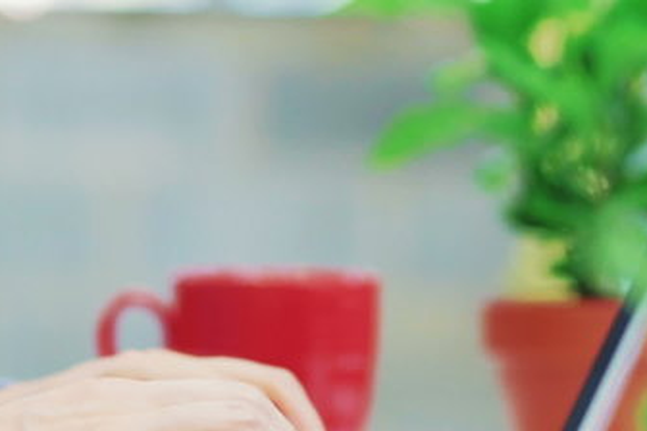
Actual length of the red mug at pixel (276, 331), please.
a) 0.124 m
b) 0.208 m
a
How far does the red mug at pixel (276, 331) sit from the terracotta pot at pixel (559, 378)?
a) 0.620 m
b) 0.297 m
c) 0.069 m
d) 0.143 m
d
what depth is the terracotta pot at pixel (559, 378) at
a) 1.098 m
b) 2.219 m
a
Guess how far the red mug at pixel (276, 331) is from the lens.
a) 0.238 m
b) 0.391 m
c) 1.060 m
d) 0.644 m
c
